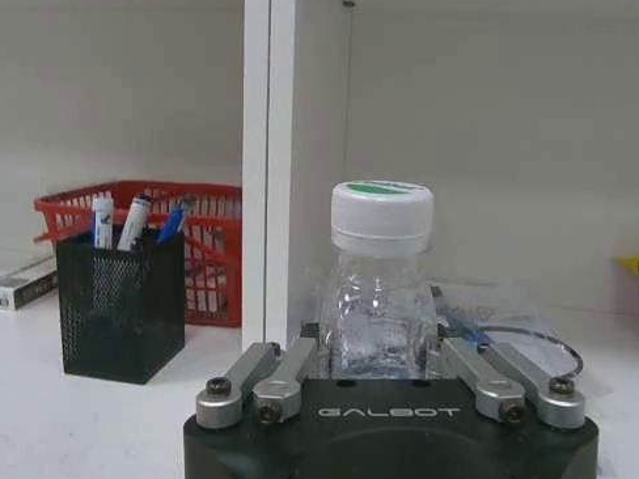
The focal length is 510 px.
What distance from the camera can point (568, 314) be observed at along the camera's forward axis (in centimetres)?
58.0

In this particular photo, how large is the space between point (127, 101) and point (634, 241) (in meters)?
0.637

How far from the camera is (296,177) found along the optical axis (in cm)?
40.1

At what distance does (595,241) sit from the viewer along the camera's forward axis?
1.886ft

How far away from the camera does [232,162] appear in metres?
0.645

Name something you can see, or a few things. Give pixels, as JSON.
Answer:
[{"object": "clear bottle", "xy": [381, 291]}]

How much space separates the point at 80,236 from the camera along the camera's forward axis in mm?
427

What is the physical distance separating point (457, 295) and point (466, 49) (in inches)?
10.77

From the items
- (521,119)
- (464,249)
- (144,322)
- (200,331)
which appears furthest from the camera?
(464,249)

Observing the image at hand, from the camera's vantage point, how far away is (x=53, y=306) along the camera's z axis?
559 mm

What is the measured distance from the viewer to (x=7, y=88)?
68.8 cm

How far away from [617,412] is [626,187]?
27.5cm

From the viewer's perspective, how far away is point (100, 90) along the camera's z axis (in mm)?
660

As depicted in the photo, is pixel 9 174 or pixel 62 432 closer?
pixel 62 432

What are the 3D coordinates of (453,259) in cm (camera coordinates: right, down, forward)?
(16.3, 2.4, 61.6)

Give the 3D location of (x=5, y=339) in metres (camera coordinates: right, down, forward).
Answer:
(-0.285, 0.091, 0.482)

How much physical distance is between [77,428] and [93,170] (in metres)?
0.419

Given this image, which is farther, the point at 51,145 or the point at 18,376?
the point at 51,145
